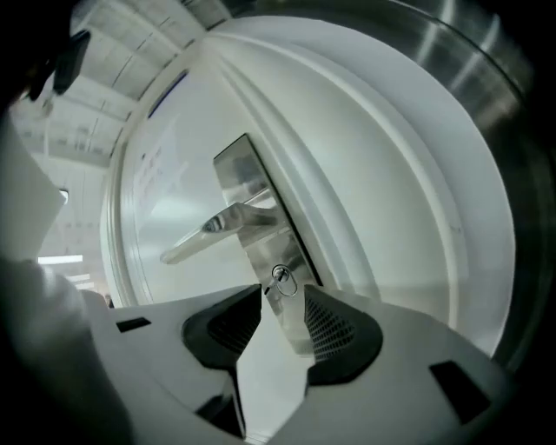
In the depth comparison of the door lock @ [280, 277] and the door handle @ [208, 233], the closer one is the door handle.
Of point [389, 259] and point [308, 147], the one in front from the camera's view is point [389, 259].
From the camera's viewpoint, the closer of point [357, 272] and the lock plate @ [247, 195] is point [357, 272].
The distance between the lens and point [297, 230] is 15 centimeters.
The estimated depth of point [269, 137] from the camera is 13 centimeters.
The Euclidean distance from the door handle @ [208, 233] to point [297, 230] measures 9 centimeters.
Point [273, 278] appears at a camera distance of 15 centimeters.
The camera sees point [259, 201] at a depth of 15 centimeters.
